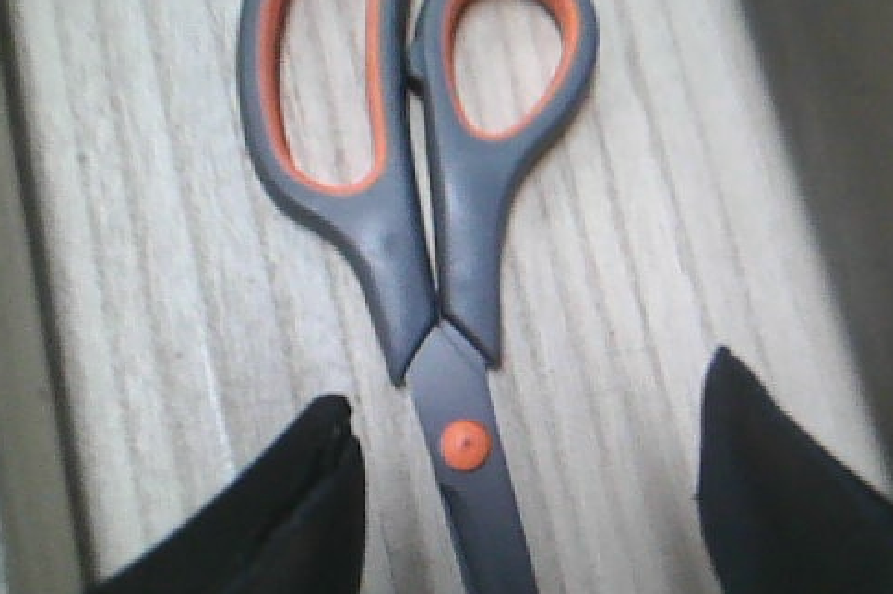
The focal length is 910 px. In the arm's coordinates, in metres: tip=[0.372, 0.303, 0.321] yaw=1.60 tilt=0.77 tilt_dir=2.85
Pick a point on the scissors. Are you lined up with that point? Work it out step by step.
Scissors: pixel (438, 321)
Where the gripper would land if it went straight down: (436, 495)
Gap right in the image ~ -0.001 m
Gap up in the image ~ 0.034 m
Image right, in the arm's axes = (cos(yaw), sin(yaw)) = (cos(1.60), sin(1.60)) = (-0.029, 1.000)
Image up, in the arm's axes = (-sin(yaw), cos(yaw)) = (-1.000, -0.029)
Move = gap right * image right + gap up * image up = -0.001 * (-0.029, 1.000) + 0.034 * (-1.000, -0.029) = (-0.034, -0.002) m
Target = tip + move = (0.372, 0.303) + (-0.034, -0.002) = (0.338, 0.301) m
Distance to move = sqrt((-0.034)**2 + (-0.002)**2) = 0.034 m
Lined up (within 0.02 m)? 0.034 >= 0.02, so no
